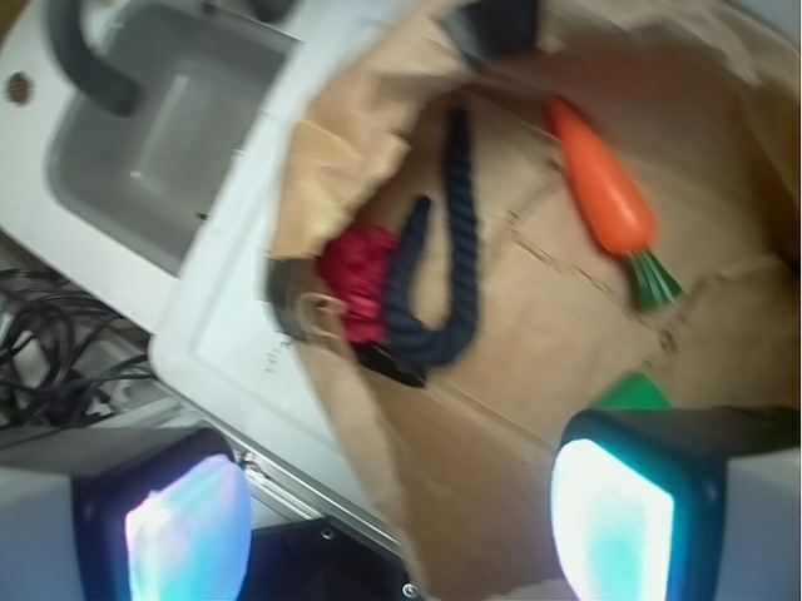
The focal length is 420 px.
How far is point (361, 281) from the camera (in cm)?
19.9
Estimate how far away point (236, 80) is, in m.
0.336
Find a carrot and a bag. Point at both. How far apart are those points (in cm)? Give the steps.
Carrot: at (614, 207), depth ≈ 20.6 cm
Bag: at (683, 84), depth ≈ 18.7 cm
Difference in the image plane ≈ 6.5 cm
Depth difference = 20.6 − 18.7 = 1.9 cm
Total distance = √(difference in the image plane² + depth difference²) = √(6.5² + 1.9²) = 6.8 cm
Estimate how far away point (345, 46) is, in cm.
24.9
